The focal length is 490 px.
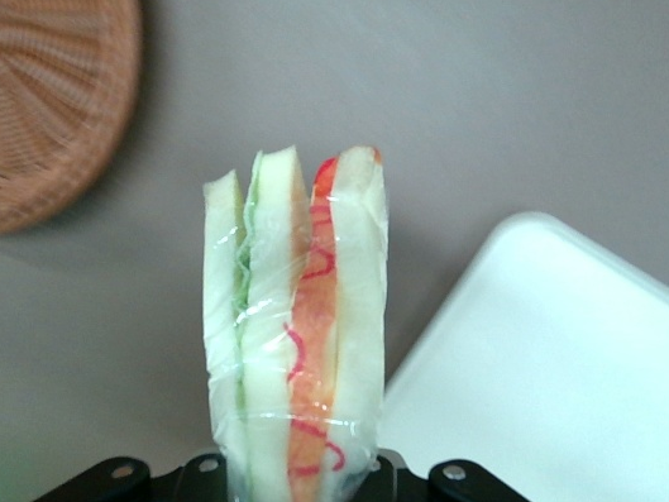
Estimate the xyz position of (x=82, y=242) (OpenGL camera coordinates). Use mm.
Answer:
(-207, 7, -407)

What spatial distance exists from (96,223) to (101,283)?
5.3cm

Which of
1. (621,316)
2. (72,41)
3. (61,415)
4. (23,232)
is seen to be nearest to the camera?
(72,41)

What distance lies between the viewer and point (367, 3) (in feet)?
1.128

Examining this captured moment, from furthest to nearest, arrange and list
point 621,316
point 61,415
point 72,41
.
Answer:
point 61,415 > point 621,316 > point 72,41

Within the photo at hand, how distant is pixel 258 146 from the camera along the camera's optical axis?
375mm

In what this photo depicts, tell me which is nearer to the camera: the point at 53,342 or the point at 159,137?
the point at 159,137

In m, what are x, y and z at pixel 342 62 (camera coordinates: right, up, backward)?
(0.006, 0.135, -0.355)

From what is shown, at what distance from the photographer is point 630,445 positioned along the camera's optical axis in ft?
1.346

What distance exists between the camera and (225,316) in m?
0.115

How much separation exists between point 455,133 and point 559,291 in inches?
5.86

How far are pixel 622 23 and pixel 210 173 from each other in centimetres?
31.1

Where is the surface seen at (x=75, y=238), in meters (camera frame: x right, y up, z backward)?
(-0.213, 0.010, -0.406)

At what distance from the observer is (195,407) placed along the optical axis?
0.440 meters

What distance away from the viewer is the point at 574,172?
360mm

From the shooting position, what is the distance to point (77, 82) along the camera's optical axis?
0.361 m

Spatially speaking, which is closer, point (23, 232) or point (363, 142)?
point (363, 142)

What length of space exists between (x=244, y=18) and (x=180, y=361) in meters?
0.281

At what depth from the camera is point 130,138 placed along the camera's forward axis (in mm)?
380

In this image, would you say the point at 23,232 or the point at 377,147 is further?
the point at 23,232

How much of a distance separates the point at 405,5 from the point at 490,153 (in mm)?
119

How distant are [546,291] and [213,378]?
33.4 centimetres

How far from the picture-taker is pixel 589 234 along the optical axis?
14.58 inches
